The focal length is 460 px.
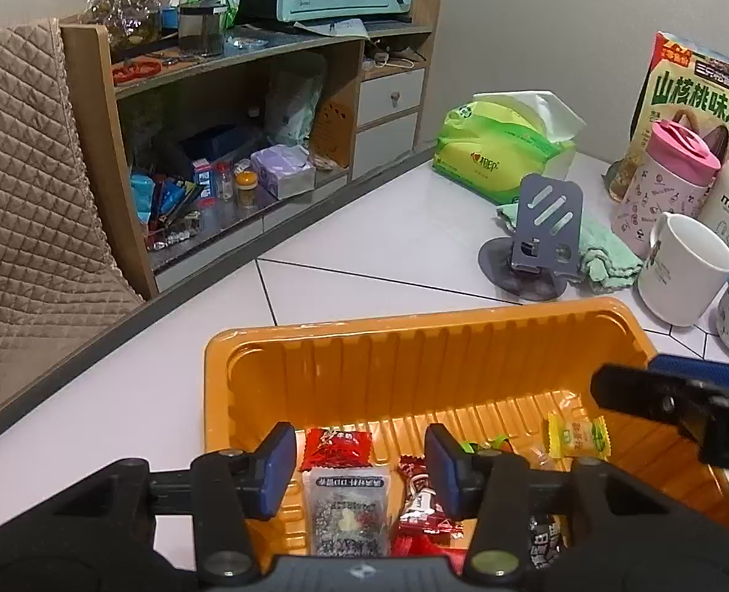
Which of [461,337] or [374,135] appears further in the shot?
[374,135]

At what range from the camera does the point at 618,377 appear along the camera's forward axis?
16.6 cm

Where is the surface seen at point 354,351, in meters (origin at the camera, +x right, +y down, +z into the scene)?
(-0.005, 0.030, 0.250)

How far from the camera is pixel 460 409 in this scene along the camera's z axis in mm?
293

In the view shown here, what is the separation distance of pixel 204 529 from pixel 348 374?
19.2 centimetres

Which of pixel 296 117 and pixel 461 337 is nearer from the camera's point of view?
pixel 461 337

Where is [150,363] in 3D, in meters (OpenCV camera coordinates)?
(-0.152, 0.046, 0.297)

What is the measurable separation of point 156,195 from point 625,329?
2.669 ft

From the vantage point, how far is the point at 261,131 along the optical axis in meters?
1.122

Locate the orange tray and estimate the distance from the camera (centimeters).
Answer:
(416, 351), 26.0 centimeters

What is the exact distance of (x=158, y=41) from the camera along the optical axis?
2.368 ft

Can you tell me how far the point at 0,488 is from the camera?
0.679 feet

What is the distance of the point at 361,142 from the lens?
1.113m

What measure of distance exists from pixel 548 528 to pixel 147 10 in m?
0.963

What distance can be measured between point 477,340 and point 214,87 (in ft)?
3.634

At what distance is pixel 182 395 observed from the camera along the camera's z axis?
0.924 feet

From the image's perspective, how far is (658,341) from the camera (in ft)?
1.194

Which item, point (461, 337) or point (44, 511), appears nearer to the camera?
point (44, 511)

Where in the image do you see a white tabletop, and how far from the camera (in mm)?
(373, 239), 424 mm
